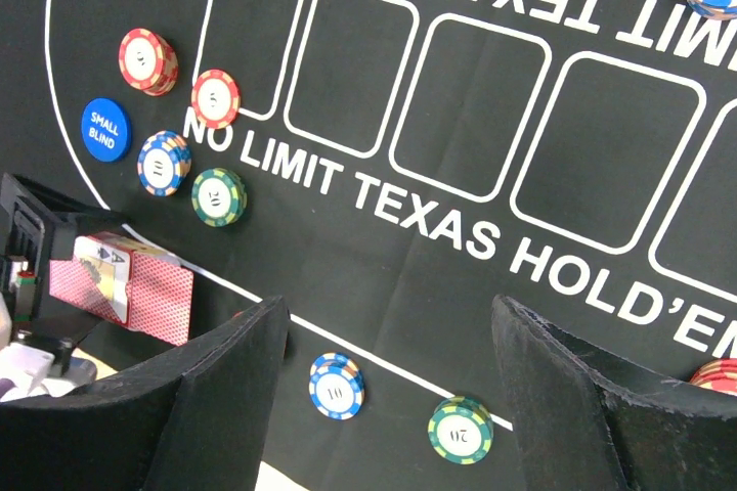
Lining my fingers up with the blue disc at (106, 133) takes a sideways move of 220 mm left.
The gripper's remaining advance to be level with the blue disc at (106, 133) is 221 mm.
